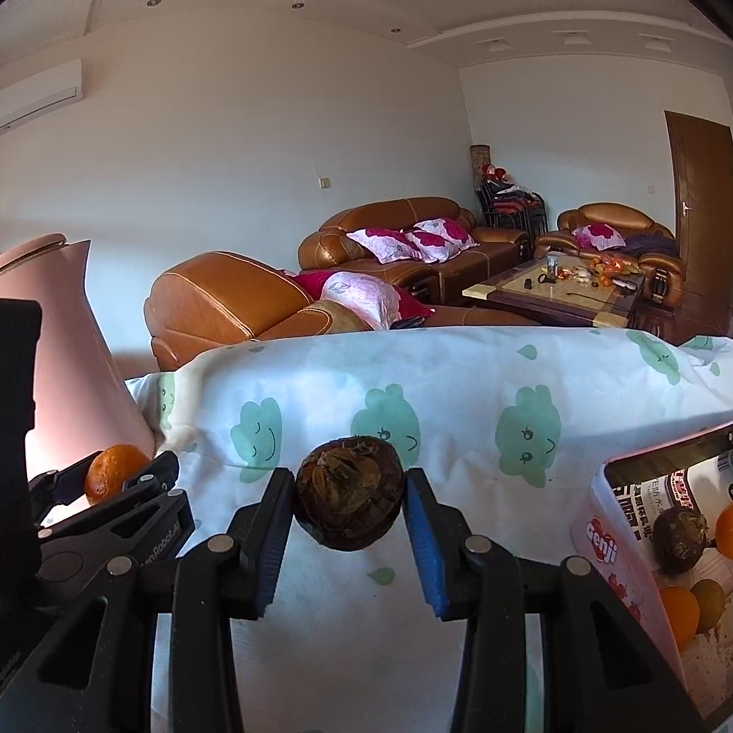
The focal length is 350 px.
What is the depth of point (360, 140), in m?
2.478
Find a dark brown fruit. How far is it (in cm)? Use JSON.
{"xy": [349, 492], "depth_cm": 10.7}
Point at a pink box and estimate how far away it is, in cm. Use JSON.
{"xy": [618, 556], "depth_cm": 9.8}
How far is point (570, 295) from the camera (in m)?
1.315
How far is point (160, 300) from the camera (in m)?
1.330
